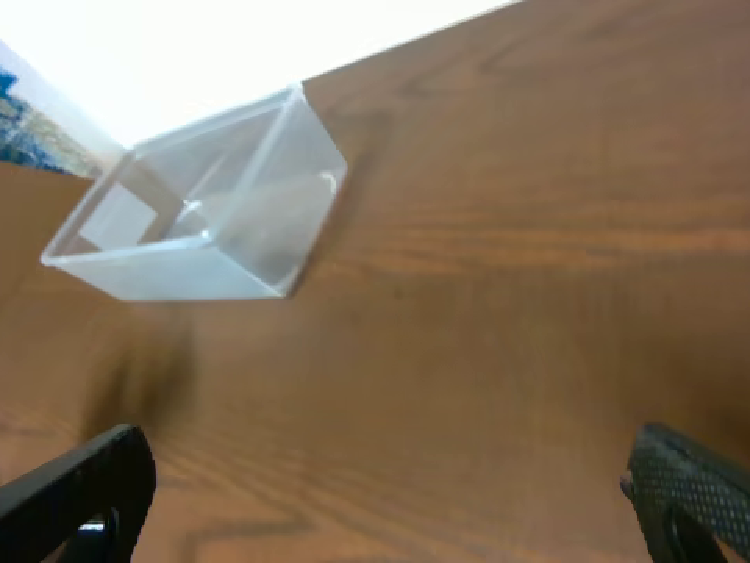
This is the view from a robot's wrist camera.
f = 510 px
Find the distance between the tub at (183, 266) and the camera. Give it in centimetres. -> It's about 42.6cm away.
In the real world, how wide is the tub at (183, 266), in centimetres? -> 31.0cm or so.
